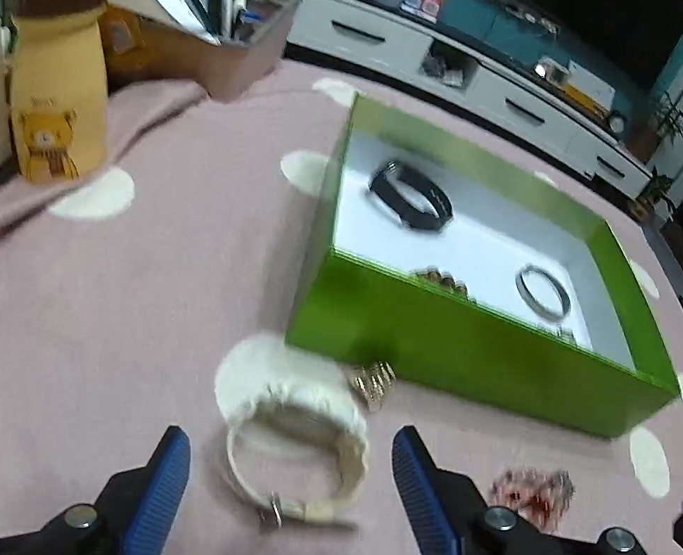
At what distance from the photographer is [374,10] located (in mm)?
1539

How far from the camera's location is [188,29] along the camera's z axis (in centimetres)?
31.6

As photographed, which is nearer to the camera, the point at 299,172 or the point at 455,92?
the point at 299,172

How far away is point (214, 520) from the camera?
6.14 inches

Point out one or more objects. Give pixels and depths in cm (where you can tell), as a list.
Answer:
- cream bracelet (298,458)
- pink spotted cloth (79,314): 19.5 cm
- green box (473,349): 21.7 cm

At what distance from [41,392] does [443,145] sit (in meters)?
0.339

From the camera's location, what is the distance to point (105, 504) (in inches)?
2.77

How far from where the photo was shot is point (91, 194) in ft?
0.833

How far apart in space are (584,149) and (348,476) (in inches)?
88.12

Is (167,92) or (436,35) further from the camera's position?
(436,35)

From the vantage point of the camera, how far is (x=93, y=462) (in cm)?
15.1

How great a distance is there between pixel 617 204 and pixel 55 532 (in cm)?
277.6

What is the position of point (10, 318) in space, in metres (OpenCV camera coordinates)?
(-0.170, 0.017, 0.176)

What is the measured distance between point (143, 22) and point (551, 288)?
441 mm

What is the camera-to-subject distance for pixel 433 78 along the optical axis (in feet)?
5.812

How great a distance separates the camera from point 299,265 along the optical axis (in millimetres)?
277

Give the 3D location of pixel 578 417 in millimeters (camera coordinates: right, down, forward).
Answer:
(168, 91, 257)

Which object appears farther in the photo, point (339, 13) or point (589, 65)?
point (589, 65)
